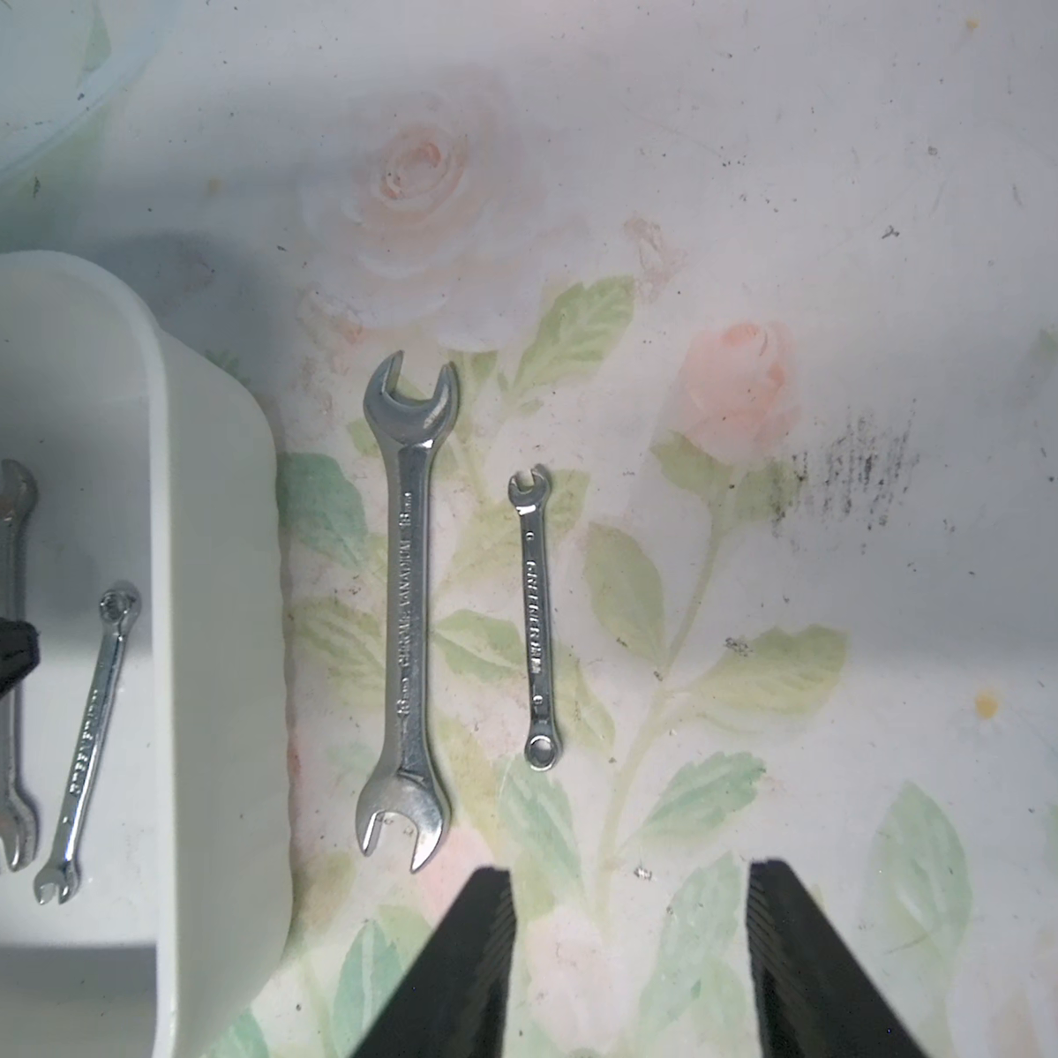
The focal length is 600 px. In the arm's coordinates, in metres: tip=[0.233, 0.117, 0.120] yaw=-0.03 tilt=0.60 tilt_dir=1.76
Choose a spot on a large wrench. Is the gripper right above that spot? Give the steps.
Large wrench: pixel (408, 424)
Spot straight below the gripper: (659, 742)
Error right in the image ≈ -0.093 m
Error up in the image ≈ 0.105 m
Image right, in the arm's axes = (cos(yaw), sin(yaw)) = (cos(-0.03), sin(-0.03)) = (1.000, -0.030)
Image up, in the arm's axes = (-sin(yaw), cos(yaw)) = (0.030, 1.000)
Move = error right × image right + error up × image up = -0.093 × (1.000, -0.030) + 0.105 × (0.030, 1.000) = (-0.090, 0.108) m
Target = tip + move = (0.233, 0.117) + (-0.090, 0.108) = (0.143, 0.225) m
Length of the move = √((-0.090)² + 0.108²) = 0.141 m
Lined up (within 0.02 m)? 0.141 ≥ 0.02, so no
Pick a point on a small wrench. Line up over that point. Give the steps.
Small wrench: pixel (121, 604)
Spot straight below the gripper: (659, 742)
Error right in the image ≈ -0.210 m
Error up in the image ≈ 0.042 m
Image right, in the arm's axes = (cos(yaw), sin(yaw)) = (cos(-0.03), sin(-0.03)) = (1.000, -0.030)
Image up, in the arm's axes = (-sin(yaw), cos(yaw)) = (0.030, 1.000)
Move = error right × image right + error up × image up = -0.210 × (1.000, -0.030) + 0.042 × (0.030, 1.000) = (-0.209, 0.048) m
Target = tip + move = (0.233, 0.117) + (-0.209, 0.048) = (0.024, 0.165) m
Length of the move = √((-0.209)² + 0.048²) = 0.214 m
Lined up before moving (within 0.02 m)? 0.214 ≥ 0.02, so no
